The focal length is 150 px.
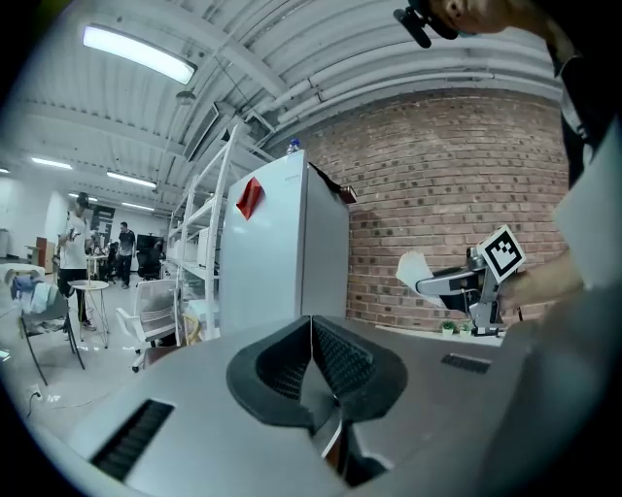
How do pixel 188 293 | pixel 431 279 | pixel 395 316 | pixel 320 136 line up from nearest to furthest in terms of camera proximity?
pixel 431 279 < pixel 395 316 < pixel 320 136 < pixel 188 293

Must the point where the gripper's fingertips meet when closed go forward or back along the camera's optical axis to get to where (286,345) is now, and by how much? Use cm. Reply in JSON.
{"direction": "back", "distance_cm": 3.2}

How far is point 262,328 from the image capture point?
46.8 cm

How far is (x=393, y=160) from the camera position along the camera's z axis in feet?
2.751

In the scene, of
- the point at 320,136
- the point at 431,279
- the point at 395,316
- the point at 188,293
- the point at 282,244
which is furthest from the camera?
the point at 188,293

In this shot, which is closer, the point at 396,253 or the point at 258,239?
the point at 258,239

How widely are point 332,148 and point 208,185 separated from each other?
1.253 metres

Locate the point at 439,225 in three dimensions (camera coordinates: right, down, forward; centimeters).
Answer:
(73.6, -11.8, 66.8)

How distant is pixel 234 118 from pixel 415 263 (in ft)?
6.387

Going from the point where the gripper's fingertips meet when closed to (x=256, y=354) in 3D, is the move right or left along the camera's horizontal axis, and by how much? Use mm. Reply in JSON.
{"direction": "left", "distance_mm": 33}

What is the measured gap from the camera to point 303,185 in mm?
467

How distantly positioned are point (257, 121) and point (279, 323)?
6.289 ft

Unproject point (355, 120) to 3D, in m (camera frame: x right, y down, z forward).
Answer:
(0.398, -1.101, 1.021)

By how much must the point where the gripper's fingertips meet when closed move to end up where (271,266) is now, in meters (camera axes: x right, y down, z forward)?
(-0.134, 0.013, 0.366)

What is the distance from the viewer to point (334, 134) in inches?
44.22

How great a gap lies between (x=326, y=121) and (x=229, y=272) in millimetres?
1568

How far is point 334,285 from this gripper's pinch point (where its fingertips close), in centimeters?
61.6

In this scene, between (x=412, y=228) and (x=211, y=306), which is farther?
(x=412, y=228)

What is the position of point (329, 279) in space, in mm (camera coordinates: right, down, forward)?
(92, 147, 649)

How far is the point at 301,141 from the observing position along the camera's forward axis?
4.406 feet

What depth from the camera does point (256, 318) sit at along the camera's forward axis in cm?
49.7

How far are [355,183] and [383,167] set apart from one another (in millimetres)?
229

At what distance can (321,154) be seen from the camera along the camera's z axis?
3.873 feet

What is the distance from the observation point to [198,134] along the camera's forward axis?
1320 millimetres

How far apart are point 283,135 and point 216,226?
4.971 feet

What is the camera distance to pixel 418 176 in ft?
2.445

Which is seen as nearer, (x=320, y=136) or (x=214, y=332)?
(x=214, y=332)
